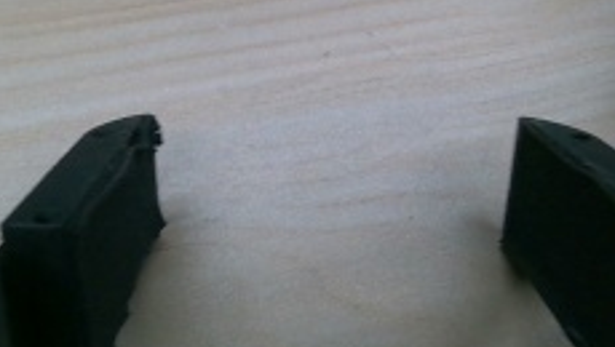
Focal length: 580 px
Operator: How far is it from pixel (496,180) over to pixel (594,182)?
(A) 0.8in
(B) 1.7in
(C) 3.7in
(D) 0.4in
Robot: B
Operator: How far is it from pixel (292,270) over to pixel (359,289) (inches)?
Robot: 0.5in
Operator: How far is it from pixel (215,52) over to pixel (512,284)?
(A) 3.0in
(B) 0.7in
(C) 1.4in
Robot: A
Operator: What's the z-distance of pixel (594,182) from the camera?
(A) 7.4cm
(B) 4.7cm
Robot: A
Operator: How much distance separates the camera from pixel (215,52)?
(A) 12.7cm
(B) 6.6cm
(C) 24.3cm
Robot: A
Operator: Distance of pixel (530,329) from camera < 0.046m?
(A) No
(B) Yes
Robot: A
